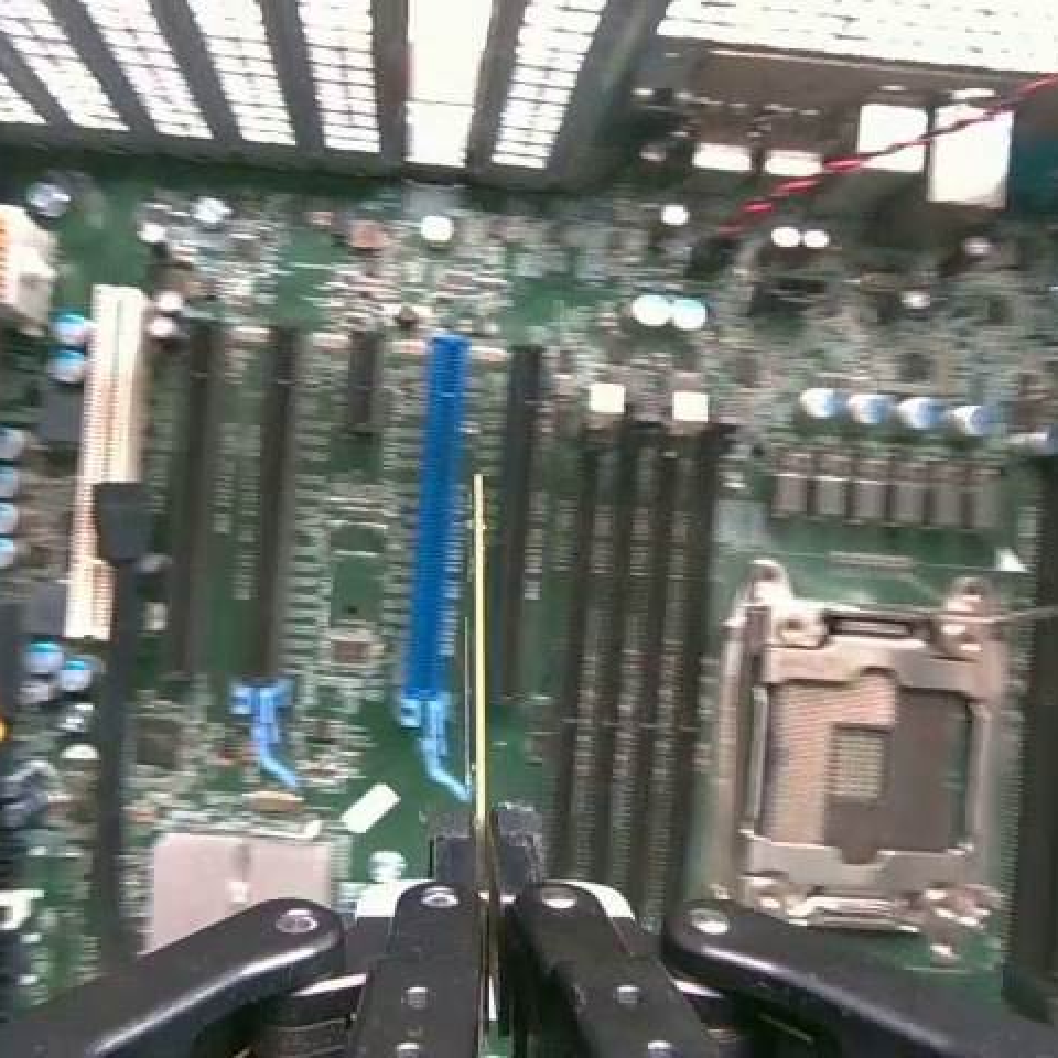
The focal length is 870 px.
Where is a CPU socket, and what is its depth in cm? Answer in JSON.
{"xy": [856, 787], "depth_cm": 22.5}
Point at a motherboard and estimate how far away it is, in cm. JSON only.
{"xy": [748, 452], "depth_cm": 22.7}
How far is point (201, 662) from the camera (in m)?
0.218
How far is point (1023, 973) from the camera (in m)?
0.223
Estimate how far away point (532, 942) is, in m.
0.100
